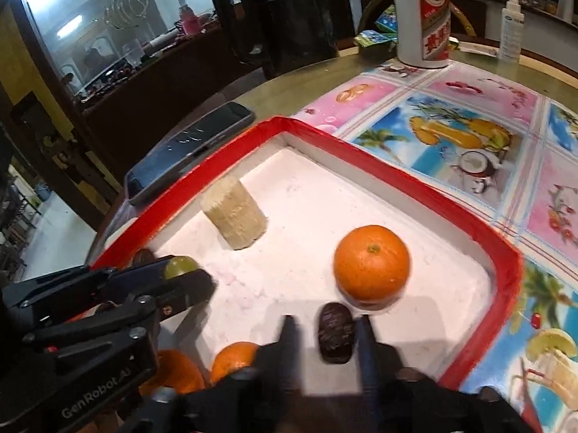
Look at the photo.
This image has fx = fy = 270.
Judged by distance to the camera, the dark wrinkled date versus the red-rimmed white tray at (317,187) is closer.
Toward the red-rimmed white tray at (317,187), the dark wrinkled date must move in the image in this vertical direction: up.
